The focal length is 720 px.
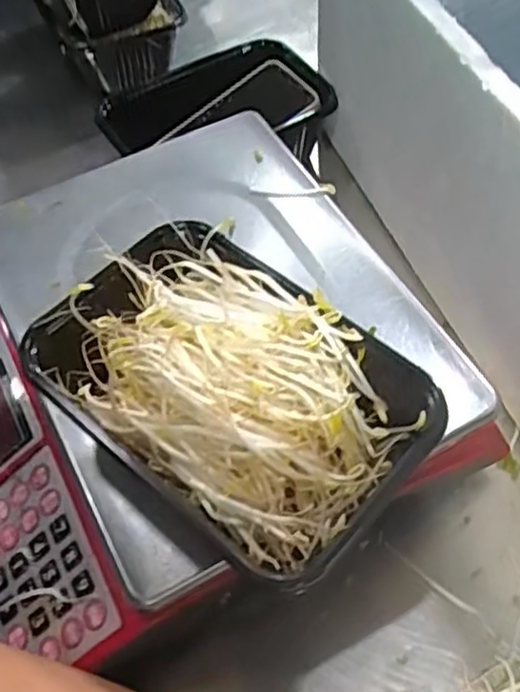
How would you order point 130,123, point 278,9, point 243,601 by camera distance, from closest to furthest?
1. point 243,601
2. point 130,123
3. point 278,9

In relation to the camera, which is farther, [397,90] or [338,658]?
[397,90]

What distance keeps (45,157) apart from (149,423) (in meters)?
0.462

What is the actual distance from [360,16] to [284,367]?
0.348m

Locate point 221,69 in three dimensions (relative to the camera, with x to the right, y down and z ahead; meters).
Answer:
(-0.033, -0.237, 0.629)

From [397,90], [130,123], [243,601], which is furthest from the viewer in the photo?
[130,123]

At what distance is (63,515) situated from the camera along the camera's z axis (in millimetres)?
402

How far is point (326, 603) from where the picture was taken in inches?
17.06

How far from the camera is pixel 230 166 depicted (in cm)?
50.0

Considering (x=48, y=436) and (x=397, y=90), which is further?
(x=397, y=90)

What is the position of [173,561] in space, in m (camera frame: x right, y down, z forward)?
(-0.042, 0.105, 0.347)

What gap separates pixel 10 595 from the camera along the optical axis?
40.1cm

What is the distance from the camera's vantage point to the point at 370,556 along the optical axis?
44.7 cm

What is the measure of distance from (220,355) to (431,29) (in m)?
0.251

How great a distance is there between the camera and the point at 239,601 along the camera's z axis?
1.436 ft

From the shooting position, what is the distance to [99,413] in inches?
13.29

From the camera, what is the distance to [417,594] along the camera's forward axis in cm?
43.3

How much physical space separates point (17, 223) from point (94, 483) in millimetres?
196

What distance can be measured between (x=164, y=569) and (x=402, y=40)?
1.264 feet

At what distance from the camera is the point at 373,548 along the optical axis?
17.67 inches

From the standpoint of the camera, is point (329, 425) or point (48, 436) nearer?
point (329, 425)

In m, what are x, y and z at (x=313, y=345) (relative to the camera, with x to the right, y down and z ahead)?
(0.025, 0.000, 0.329)

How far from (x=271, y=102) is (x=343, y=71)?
0.242ft
